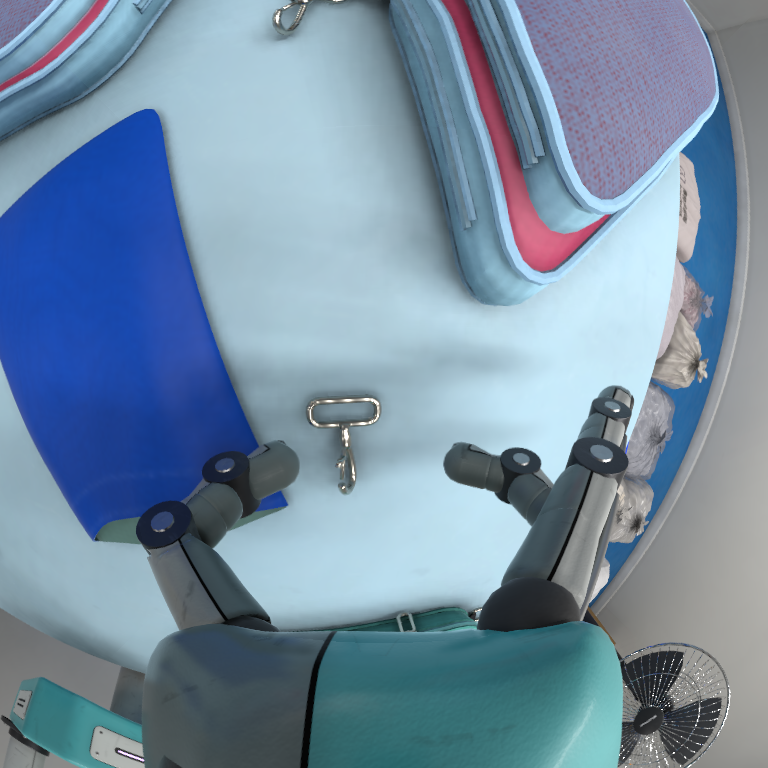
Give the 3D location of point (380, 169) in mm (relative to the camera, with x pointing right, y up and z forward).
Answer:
(-1, 89, 117)

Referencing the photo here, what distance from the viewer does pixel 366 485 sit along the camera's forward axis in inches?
6.54

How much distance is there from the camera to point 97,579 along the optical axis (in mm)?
160

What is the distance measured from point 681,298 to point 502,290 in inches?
48.38

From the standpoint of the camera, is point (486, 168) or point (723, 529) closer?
point (486, 168)

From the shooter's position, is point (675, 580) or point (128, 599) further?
point (675, 580)

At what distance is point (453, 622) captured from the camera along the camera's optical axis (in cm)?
20.3

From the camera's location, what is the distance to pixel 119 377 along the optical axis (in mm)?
110

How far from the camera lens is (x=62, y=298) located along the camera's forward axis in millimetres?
95

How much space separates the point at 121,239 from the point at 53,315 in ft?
0.17

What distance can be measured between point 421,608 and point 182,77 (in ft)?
1.20

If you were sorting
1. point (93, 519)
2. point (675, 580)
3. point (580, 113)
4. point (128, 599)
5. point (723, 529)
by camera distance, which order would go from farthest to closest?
point (675, 580) > point (723, 529) > point (128, 599) > point (93, 519) > point (580, 113)

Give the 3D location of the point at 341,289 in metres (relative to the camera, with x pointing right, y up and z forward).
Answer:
(-0.018, 0.039, 0.132)

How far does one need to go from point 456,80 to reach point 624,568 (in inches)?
115.56

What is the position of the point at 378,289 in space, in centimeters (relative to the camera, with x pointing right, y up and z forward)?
(-0.2, 4.0, 13.5)

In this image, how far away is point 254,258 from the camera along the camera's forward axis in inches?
4.75

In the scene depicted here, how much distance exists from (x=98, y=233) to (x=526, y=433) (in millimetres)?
238

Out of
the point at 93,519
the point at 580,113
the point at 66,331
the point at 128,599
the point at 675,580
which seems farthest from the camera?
the point at 675,580

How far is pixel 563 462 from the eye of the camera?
19.1 centimetres

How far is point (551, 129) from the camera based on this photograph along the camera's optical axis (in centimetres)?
6.9

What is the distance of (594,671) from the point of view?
0.02m

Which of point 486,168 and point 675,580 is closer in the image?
point 486,168

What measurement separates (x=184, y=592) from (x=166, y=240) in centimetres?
12.4
